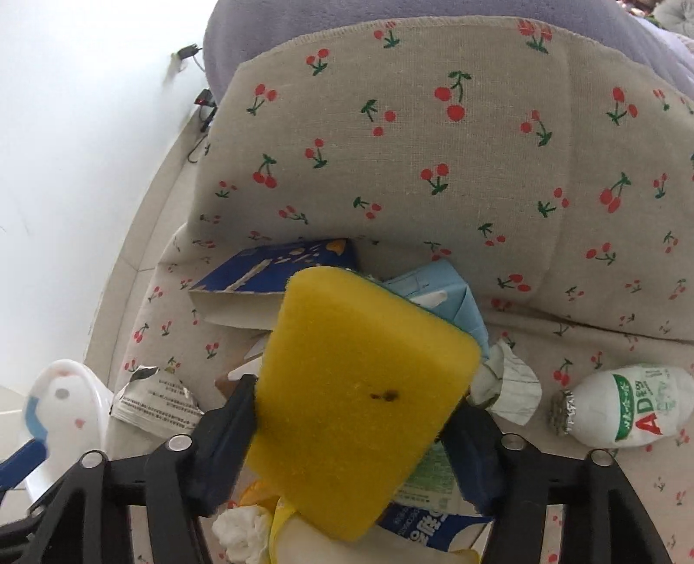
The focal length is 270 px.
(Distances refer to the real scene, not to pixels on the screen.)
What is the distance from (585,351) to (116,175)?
92.1 centimetres

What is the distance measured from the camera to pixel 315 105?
105mm

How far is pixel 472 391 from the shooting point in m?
0.120

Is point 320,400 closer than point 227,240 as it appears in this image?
Yes

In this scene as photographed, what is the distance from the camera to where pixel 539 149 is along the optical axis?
8.8 centimetres

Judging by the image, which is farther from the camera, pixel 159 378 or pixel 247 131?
pixel 159 378

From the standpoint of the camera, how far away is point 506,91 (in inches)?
3.16

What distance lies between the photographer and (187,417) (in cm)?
16.8

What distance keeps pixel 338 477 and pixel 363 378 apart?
0.128ft

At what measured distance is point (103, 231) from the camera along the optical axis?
54.8 cm

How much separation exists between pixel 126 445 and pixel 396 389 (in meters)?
0.210

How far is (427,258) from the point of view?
14.6 cm

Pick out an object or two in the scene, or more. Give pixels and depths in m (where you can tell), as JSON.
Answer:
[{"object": "crumpled paper wrapper", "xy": [156, 402], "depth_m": 0.170}, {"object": "small white drink bottle", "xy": [629, 412]}, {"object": "white tissue", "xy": [239, 529]}, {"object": "yellow sponge", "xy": [359, 390], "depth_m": 0.082}, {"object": "light blue carton", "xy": [460, 299], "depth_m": 0.109}, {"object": "torn blue carton", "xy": [269, 269], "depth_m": 0.164}]

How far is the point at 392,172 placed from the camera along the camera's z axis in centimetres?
11.3

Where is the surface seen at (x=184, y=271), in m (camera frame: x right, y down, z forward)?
(-0.136, -0.016, 0.227)

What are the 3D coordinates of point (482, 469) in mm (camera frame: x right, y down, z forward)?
(34, 45, 63)

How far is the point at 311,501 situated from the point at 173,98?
1.159m

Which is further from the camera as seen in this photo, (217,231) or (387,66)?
(217,231)
